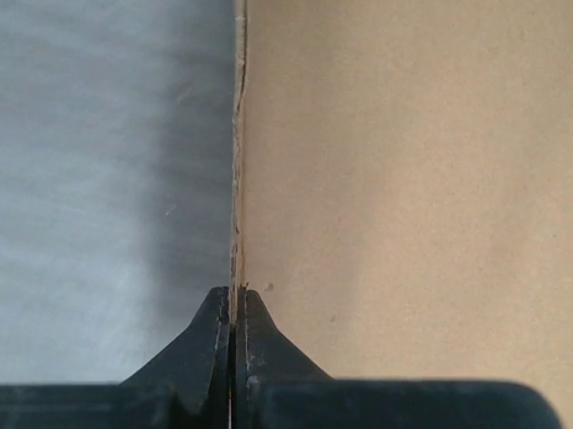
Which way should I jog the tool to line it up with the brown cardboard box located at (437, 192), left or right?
right
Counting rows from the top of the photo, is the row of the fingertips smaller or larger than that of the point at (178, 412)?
smaller
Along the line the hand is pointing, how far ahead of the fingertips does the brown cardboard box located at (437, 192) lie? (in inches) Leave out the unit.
1.6
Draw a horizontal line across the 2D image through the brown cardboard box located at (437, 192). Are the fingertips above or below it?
below
